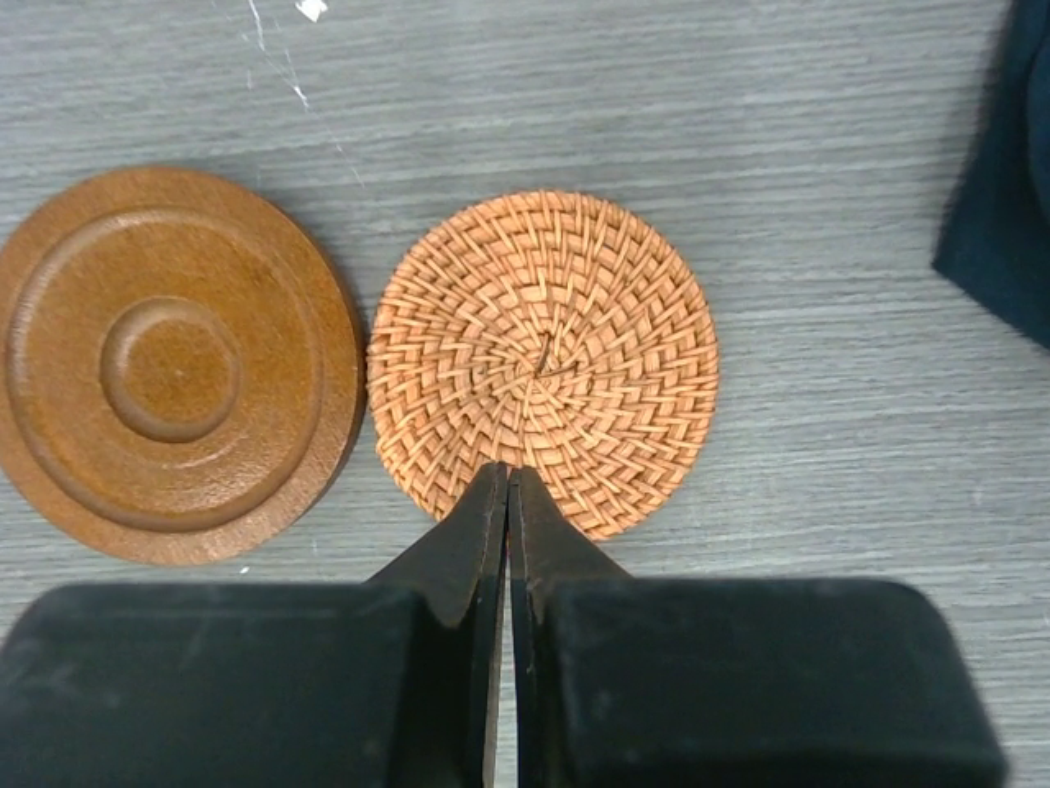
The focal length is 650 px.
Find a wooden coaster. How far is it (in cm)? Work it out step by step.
Position in the image: (184, 370)
Edge pixels: (182, 171), (182, 563)
Size in the image = 563 - 171 = 392 px
True size ≈ 10.7 cm
Distance from the camera = focal length · true size / size in the image = 650 · 10.7 / 392 = 17.7 cm
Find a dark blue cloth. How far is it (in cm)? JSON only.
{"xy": [993, 253], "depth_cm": 16.7}
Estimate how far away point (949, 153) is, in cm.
17.4
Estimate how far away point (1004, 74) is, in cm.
17.0
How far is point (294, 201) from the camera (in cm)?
18.2
